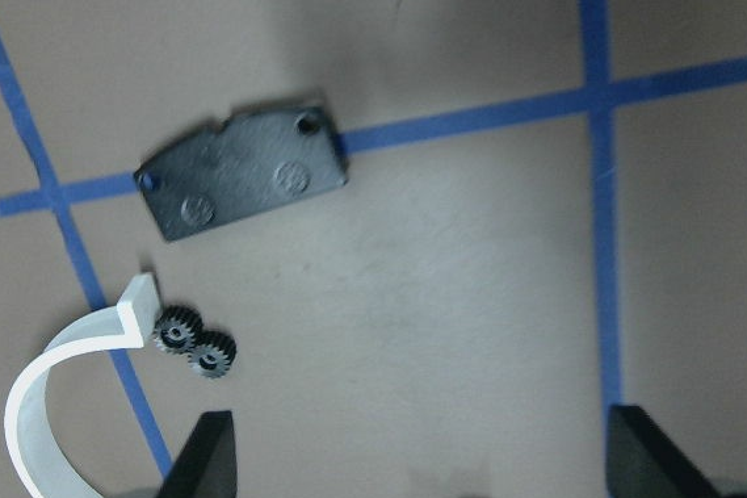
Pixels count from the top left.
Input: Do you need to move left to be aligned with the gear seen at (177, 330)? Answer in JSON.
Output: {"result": true}
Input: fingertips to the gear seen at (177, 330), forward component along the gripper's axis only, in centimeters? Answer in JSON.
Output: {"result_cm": 13.4}
